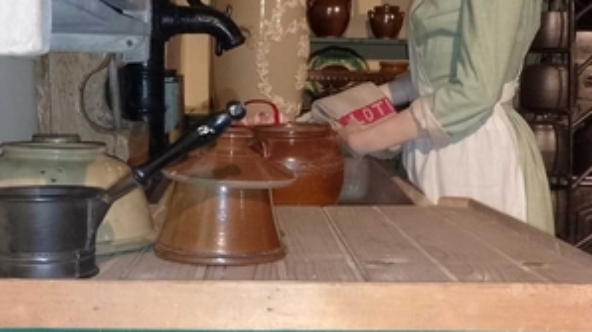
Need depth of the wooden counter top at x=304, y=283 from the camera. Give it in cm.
116.7cm

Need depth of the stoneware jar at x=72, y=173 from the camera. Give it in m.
1.292m

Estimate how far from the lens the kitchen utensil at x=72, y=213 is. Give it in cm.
118.8cm

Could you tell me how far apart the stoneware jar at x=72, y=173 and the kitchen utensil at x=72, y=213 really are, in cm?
11.2cm

